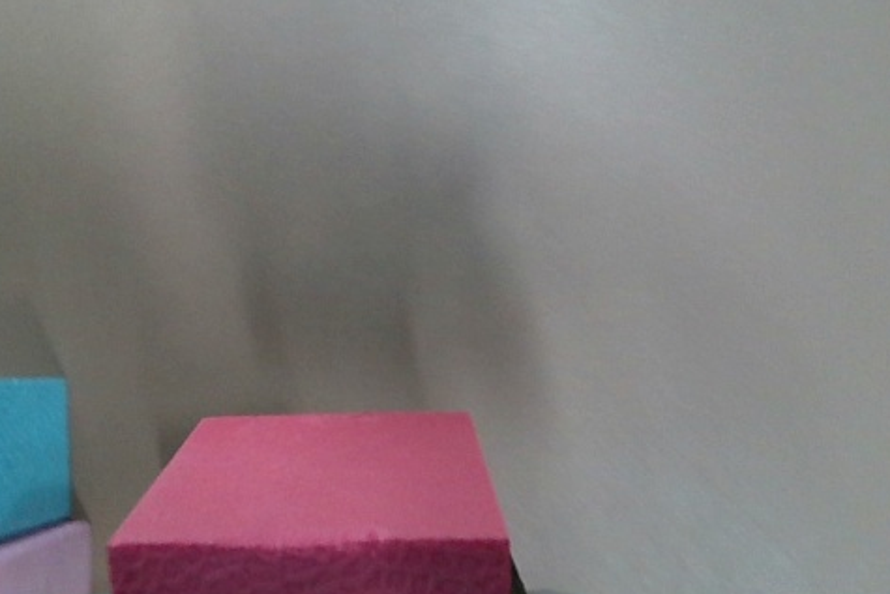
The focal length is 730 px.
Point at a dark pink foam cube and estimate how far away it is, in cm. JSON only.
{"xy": [311, 570], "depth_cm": 10.4}
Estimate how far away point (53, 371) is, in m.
0.32
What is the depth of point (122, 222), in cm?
31.9
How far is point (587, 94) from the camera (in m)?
0.28
